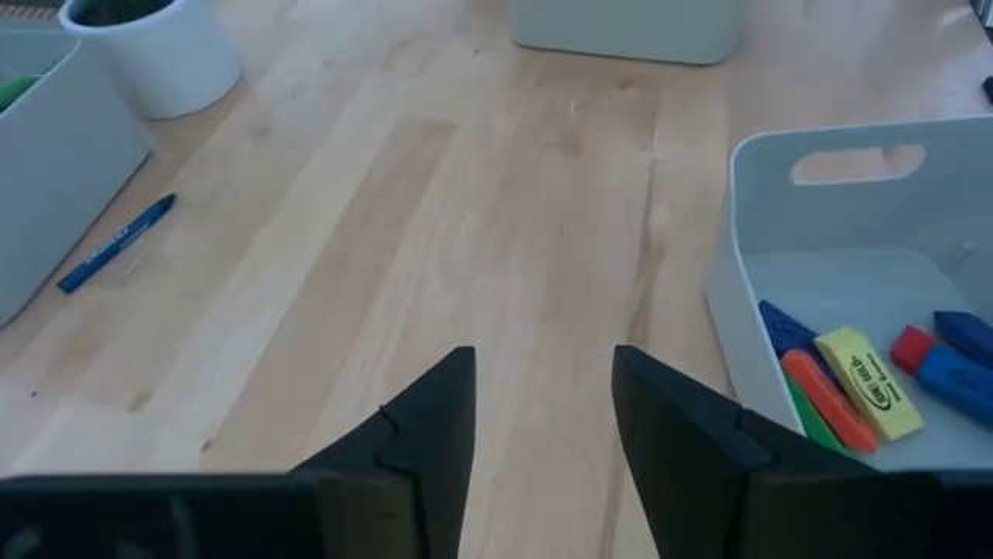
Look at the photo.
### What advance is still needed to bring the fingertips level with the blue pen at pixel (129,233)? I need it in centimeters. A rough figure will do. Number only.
22

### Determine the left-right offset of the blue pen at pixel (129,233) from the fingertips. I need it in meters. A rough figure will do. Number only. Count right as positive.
-0.25

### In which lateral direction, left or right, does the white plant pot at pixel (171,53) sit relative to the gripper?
left

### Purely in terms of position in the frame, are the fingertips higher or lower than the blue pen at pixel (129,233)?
lower

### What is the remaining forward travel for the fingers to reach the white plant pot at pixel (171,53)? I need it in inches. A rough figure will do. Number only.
12

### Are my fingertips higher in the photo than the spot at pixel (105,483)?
yes

